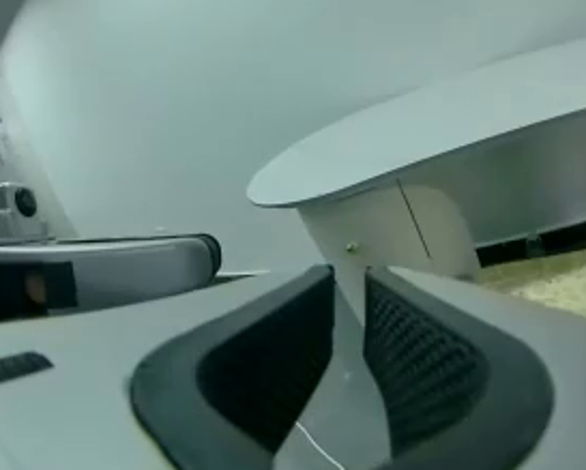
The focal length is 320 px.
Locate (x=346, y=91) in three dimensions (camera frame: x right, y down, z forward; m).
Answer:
(0.173, -0.468, 0.989)

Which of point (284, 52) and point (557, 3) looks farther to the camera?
point (284, 52)

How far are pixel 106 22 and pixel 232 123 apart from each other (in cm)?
83.3

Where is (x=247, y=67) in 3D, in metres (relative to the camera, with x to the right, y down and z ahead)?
(-0.183, -0.597, 1.085)

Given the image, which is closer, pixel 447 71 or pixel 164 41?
pixel 447 71

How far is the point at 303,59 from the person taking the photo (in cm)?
97.8

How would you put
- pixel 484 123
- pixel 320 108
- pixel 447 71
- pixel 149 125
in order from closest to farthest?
pixel 484 123
pixel 447 71
pixel 320 108
pixel 149 125

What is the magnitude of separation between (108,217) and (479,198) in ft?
7.303

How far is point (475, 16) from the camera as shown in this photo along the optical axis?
2.202 ft

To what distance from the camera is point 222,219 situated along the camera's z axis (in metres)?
1.658

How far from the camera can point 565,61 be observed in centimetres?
49.4

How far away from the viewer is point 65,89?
164.6 centimetres

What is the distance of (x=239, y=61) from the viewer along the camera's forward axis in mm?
1083

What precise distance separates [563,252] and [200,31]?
1553 mm

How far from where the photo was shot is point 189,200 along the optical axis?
5.500 feet

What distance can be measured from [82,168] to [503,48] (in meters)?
2.401

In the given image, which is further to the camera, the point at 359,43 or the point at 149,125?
the point at 149,125

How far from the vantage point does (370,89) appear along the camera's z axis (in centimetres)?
95.2

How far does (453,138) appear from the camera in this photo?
49.1 cm

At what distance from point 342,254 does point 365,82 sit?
58.4 cm

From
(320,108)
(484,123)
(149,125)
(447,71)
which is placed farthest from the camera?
(149,125)

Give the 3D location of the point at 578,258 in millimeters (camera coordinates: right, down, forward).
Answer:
(546, 92, 522)

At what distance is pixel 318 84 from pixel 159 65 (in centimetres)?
75.0
